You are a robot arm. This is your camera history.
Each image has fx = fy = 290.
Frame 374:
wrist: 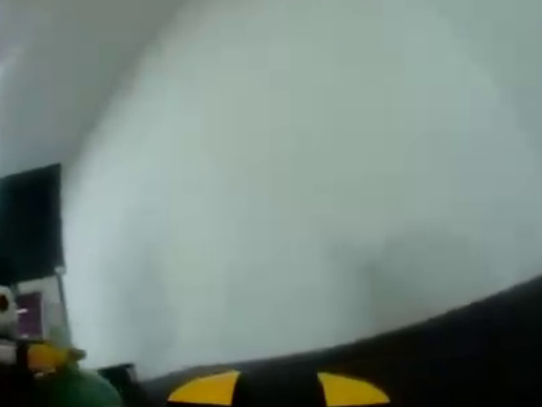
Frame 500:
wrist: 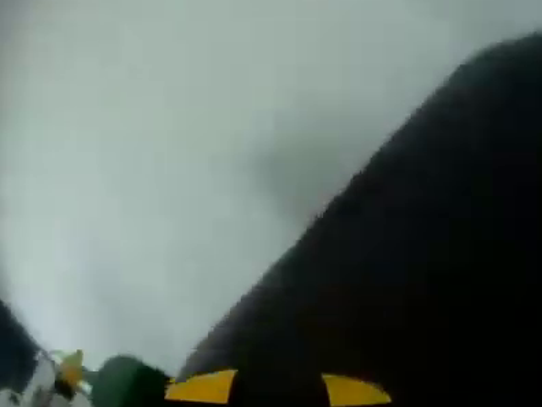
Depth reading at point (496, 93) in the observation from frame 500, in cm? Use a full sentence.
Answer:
Point (496, 93) in the observation from frame 500 appears at a camera distance of 20.8 cm.
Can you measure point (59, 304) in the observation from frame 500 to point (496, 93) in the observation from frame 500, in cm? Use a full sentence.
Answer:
The estimated distance from point (496, 93) in the observation from frame 500 to point (59, 304) in the observation from frame 500 is 192.4 cm.
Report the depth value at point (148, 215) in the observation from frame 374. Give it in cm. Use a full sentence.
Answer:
The camera's distance to point (148, 215) in the observation from frame 374 comes out to 116.5 cm.
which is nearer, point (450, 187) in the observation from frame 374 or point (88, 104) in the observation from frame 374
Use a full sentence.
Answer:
Comparing point (450, 187) in the observation from frame 374 with point (88, 104) in the observation from frame 374, the nearer to the camera is point (450, 187) in the observation from frame 374.
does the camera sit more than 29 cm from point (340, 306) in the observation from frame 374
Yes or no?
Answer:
Yes
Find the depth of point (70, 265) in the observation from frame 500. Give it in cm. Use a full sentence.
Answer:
Relative to the camera, point (70, 265) in the observation from frame 500 sits at a depth of 106.1 cm.
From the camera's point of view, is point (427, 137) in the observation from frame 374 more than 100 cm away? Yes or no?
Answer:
No
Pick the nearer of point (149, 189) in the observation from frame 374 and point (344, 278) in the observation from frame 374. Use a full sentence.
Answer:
Comparing point (149, 189) in the observation from frame 374 with point (344, 278) in the observation from frame 374, the nearer to the camera is point (344, 278) in the observation from frame 374.
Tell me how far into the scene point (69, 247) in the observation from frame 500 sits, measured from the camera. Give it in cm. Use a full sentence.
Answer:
Point (69, 247) in the observation from frame 500 sits 100.8 cm from the camera.
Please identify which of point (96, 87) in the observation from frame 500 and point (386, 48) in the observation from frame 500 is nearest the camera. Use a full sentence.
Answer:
The nearer to the camera, of point (96, 87) in the observation from frame 500 and point (386, 48) in the observation from frame 500, is point (386, 48) in the observation from frame 500.
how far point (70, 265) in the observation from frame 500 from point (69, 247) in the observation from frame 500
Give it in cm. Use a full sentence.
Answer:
Point (70, 265) in the observation from frame 500 and point (69, 247) in the observation from frame 500 sit about 11.5 cm from each other.
